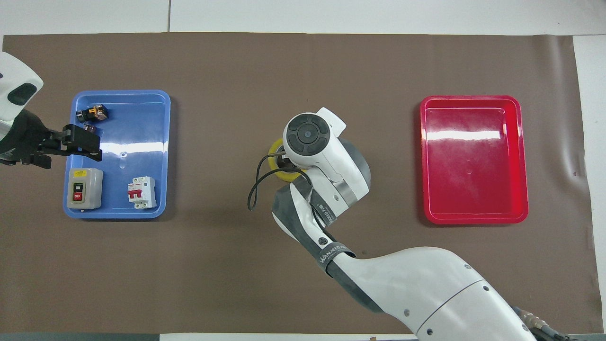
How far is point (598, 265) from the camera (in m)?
0.831
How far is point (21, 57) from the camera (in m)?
0.902
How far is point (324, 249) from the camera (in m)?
0.473
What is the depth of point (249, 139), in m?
0.870
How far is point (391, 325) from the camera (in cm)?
81.5
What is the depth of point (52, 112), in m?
0.882
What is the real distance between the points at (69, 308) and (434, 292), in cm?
88.4
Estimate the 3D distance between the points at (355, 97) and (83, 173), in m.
0.722
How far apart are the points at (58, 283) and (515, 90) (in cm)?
129.8
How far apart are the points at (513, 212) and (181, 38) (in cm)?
99.7
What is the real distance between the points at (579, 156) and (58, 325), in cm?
140.8
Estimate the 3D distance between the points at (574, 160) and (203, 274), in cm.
101.3
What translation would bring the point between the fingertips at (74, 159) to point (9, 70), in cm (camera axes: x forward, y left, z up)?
-17.3, -4.3, 10.2
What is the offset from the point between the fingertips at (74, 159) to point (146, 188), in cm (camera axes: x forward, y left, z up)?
22.7, -1.5, -6.4
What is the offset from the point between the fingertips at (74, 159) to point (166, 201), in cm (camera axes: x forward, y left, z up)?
25.1, -5.5, -9.6
